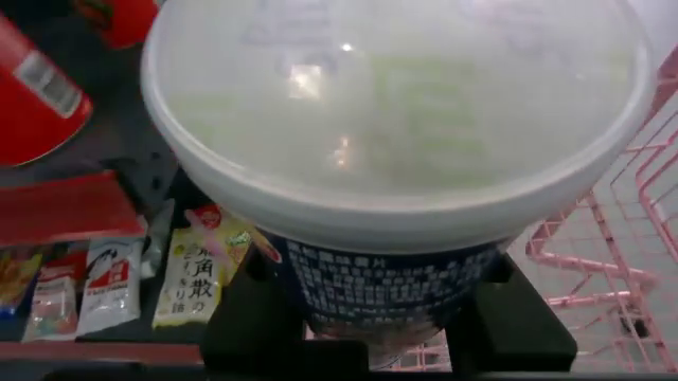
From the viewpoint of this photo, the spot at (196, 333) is 0.579 m away.
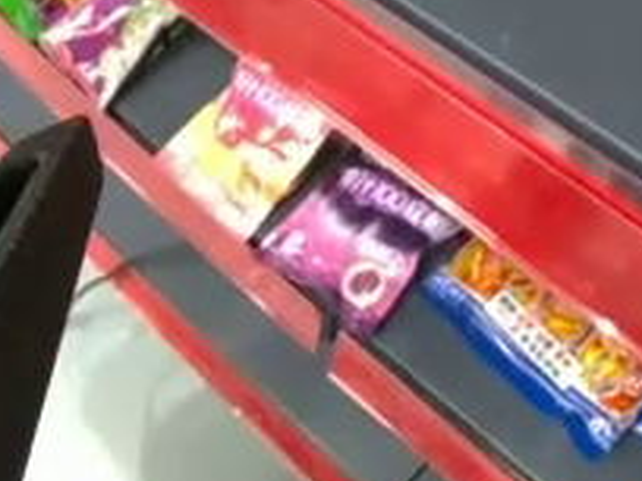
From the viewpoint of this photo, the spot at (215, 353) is 1.169 m away.
